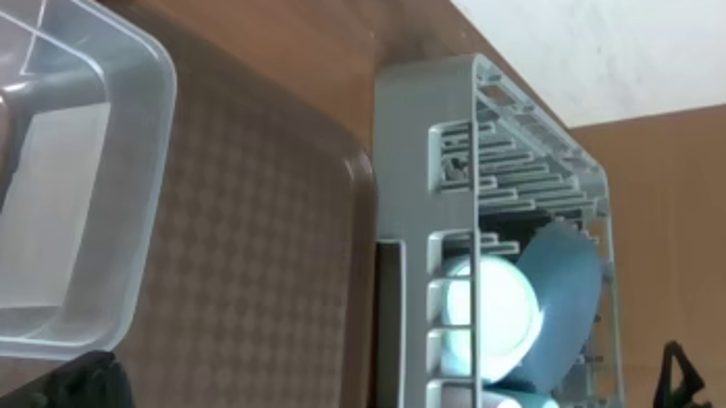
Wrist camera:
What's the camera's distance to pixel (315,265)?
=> 53.0 cm
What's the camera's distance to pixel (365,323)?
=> 57.1 cm
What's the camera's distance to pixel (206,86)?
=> 45.0 cm
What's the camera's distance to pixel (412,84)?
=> 61.2 cm
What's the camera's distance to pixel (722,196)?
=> 100.5 cm
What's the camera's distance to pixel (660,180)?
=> 106.8 cm
